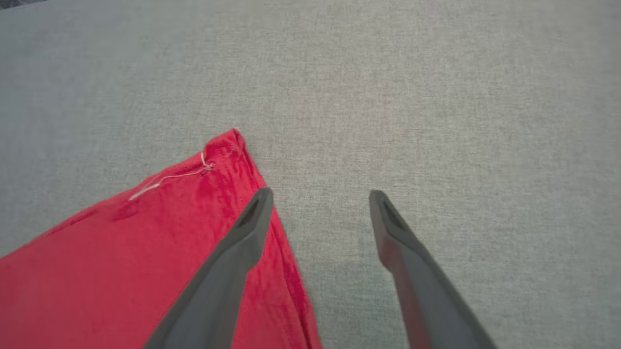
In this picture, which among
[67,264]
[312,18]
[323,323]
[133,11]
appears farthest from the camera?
[133,11]

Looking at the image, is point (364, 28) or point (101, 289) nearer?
point (101, 289)

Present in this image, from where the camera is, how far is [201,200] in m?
0.170

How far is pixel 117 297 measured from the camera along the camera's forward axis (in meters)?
0.158

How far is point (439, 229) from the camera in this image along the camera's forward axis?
0.150m

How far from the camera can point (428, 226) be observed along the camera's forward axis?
15.2 centimetres

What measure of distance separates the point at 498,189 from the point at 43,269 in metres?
0.327

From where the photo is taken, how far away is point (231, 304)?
0.221ft

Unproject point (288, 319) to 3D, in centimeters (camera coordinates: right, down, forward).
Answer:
(-1.3, 8.7, 14.5)

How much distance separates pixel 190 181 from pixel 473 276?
19.4cm

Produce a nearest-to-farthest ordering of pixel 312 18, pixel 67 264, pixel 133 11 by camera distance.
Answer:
pixel 67 264, pixel 312 18, pixel 133 11

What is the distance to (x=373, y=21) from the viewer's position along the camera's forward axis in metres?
0.209

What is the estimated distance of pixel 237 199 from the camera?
0.166 meters

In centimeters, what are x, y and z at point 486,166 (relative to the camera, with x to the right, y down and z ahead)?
(11.7, -0.5, 15.9)

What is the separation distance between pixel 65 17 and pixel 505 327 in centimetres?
51.3

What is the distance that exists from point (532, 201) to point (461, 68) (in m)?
0.108

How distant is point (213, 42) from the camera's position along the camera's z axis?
220 mm

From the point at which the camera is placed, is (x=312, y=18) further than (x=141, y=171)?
Yes

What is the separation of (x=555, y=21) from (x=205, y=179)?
31.6 cm

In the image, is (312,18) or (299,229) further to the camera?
(312,18)

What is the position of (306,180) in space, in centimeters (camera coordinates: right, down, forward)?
(-0.3, 0.4, 16.8)

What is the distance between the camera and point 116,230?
6.75 inches

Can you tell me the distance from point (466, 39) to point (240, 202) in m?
0.220
